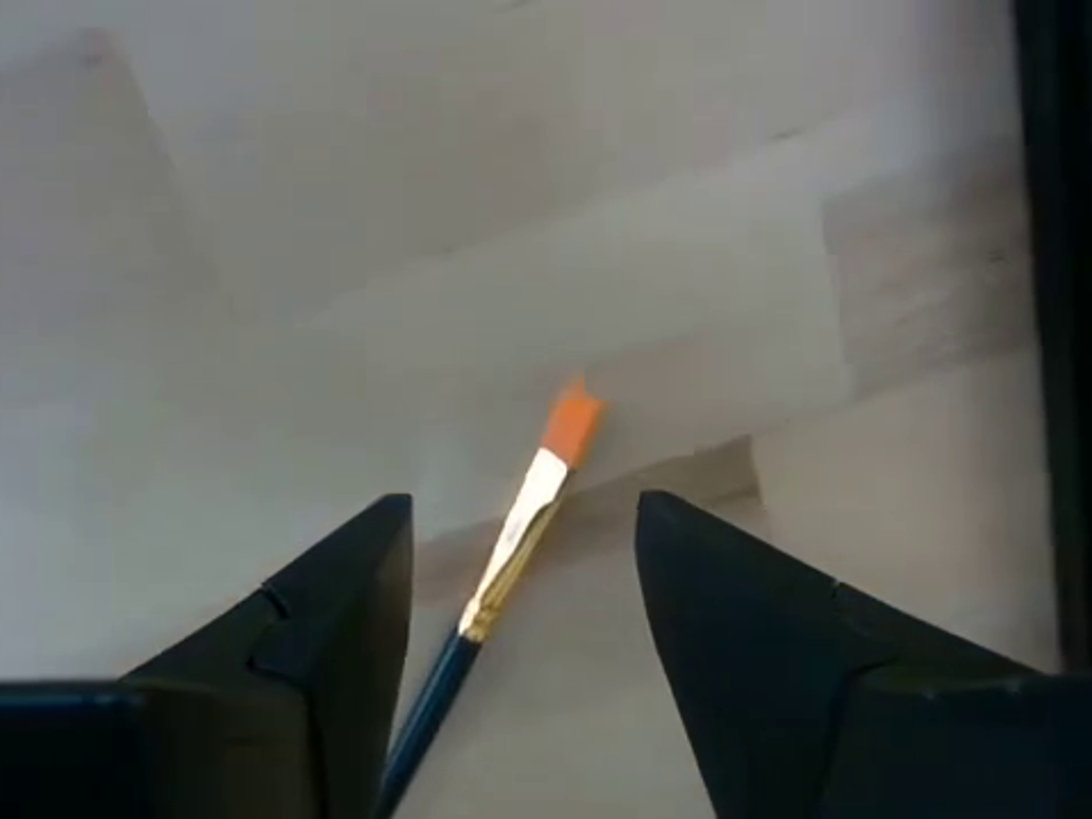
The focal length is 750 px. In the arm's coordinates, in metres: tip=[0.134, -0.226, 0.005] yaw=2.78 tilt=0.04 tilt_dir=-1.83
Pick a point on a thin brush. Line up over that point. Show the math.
Thin brush: pixel (510, 553)
Spot straight below the gripper: (536, 486)
Error right in the picture ~ -0.004 m
Error up in the picture ~ -0.012 m
Picture right, in the arm's axes = (cos(yaw), sin(yaw)) = (cos(2.78), sin(2.78)) = (-0.935, 0.354)
Picture up, in the arm's axes = (-sin(yaw), cos(yaw)) = (-0.354, -0.935)
Move = error right * picture right + error up * picture up = -0.004 * (-0.935, 0.354) + (-0.012) * (-0.354, -0.935) = (0.008, 0.010) m
New position = tip + move = (0.134, -0.226) + (0.008, 0.010) = (0.142, -0.216) m
Distance to move = sqrt(0.008**2 + 0.010**2) = 0.013 m
Already lined up (within 0.02 m)? 0.013 < 0.02, so yes
